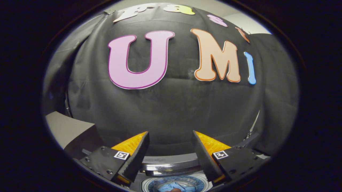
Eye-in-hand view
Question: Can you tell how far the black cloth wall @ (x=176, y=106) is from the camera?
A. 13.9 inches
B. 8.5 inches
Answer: A. 13.9 inches

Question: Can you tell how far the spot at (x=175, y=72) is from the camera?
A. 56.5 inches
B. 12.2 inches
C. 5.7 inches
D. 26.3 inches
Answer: B. 12.2 inches

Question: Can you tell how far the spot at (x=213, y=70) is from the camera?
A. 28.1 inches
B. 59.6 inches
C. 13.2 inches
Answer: C. 13.2 inches

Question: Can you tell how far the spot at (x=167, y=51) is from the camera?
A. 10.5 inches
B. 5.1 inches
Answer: A. 10.5 inches

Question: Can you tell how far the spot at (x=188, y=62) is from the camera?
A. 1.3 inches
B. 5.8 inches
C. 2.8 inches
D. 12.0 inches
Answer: D. 12.0 inches

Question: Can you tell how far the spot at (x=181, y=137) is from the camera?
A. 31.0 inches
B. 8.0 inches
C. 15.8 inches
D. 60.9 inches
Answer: C. 15.8 inches

